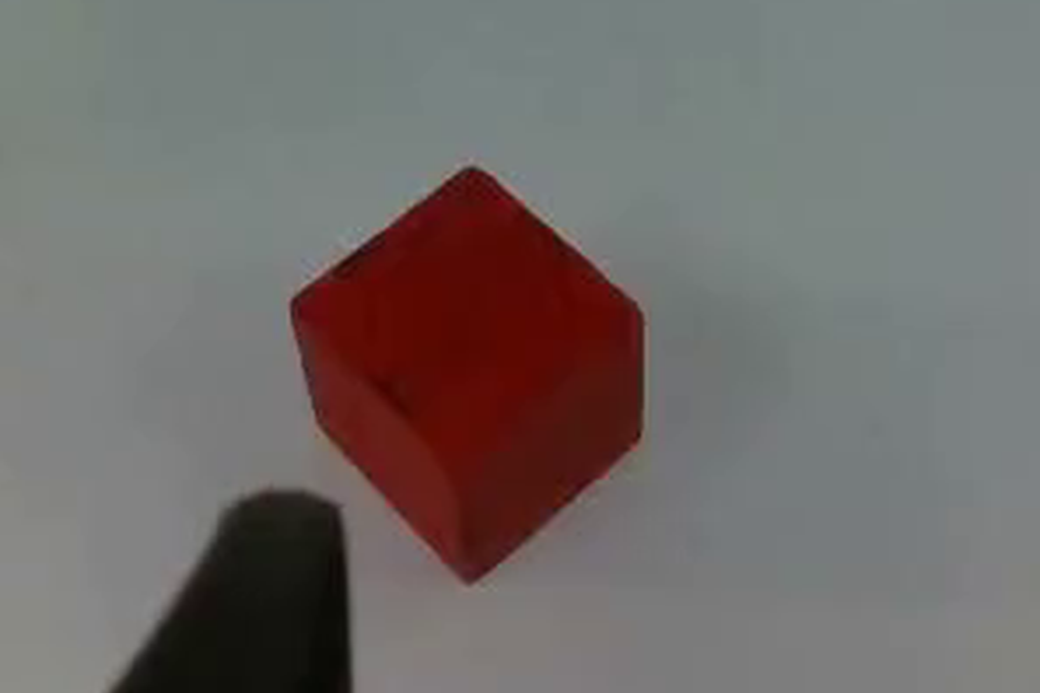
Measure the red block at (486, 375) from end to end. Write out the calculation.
Real span ~ 6.6 cm
Opposite edges: (371, 242), (584, 489)
Span in the image = sqrt((584 - 371)**2 + (489 - 242)**2) = 326 px
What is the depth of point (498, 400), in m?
0.39
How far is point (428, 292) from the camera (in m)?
0.40
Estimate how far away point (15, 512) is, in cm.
43.9
